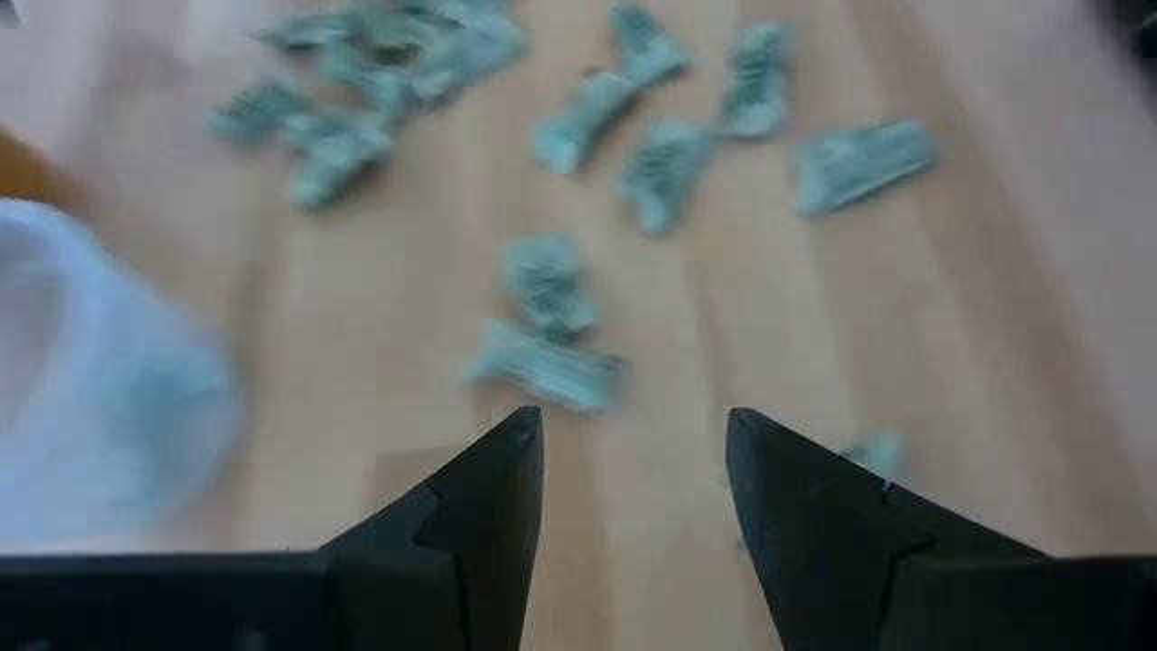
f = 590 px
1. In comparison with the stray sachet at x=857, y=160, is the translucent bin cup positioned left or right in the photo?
left
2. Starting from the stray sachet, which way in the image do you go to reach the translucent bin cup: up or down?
down
